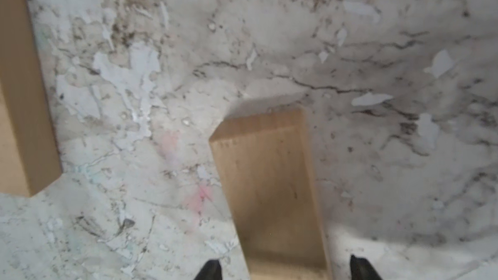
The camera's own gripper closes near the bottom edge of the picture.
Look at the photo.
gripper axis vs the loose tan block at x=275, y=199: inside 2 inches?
yes
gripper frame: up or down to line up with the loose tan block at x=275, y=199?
For pointing at the loose tan block at x=275, y=199, the required vertical shift in the gripper frame is up.
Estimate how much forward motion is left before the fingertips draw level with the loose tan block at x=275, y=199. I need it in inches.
To be level with the loose tan block at x=275, y=199, the gripper must still advance 0.3 inches.
